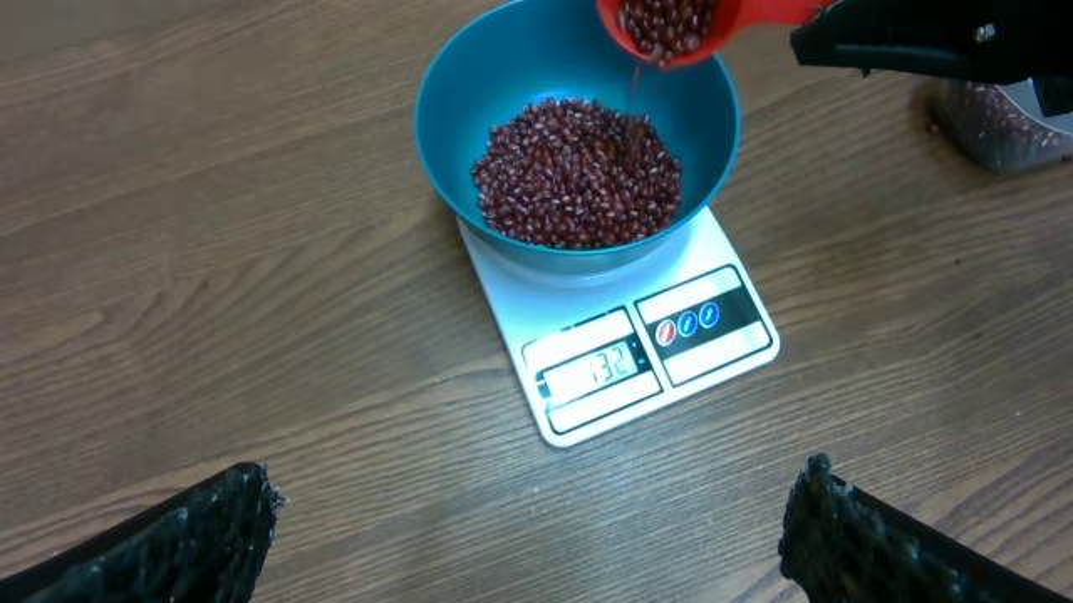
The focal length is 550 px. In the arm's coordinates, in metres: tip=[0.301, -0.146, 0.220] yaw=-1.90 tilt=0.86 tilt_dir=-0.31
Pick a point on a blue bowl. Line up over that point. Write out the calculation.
Blue bowl: pixel (533, 51)
Spot straight below the gripper: (542, 521)
Gap right in the picture ≈ -0.006 m
Gap up in the picture ≈ 0.267 m
Picture right, in the arm's axes = (cos(yaw), sin(yaw)) = (cos(-1.90), sin(-1.90)) = (-0.323, -0.946)
Picture up, in the arm's axes = (-sin(yaw), cos(yaw)) = (0.946, -0.323)
Move = gap right · picture right + gap up · picture up = -0.006 · (-0.323, -0.946) + 0.267 · (0.946, -0.323) = (0.255, -0.081) m
New position = tip + move = (0.301, -0.146) + (0.255, -0.081) = (0.556, -0.227) m
Distance to move = √(0.255² + (-0.081)²) = 0.268 m
Lined up before moving (within 0.02 m)? 0.268 ≥ 0.02, so no
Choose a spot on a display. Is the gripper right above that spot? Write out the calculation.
Display: pixel (601, 367)
Spot straight below the gripper: (542, 521)
Gap right in the picture ≈ 0.034 m
Gap up in the picture ≈ 0.083 m
Picture right, in the arm's axes = (cos(yaw), sin(yaw)) = (cos(-1.90), sin(-1.90)) = (-0.323, -0.946)
Picture up, in the arm's axes = (-sin(yaw), cos(yaw)) = (0.946, -0.323)
Move = gap right · picture right + gap up · picture up = 0.034 · (-0.323, -0.946) + 0.083 · (0.946, -0.323) = (0.068, -0.059) m
New position = tip + move = (0.301, -0.146) + (0.068, -0.059) = (0.369, -0.205) m
Distance to move = √(0.068² + (-0.059)²) = 0.090 m
Lined up (within 0.02 m)? 0.090 ≥ 0.02, so no
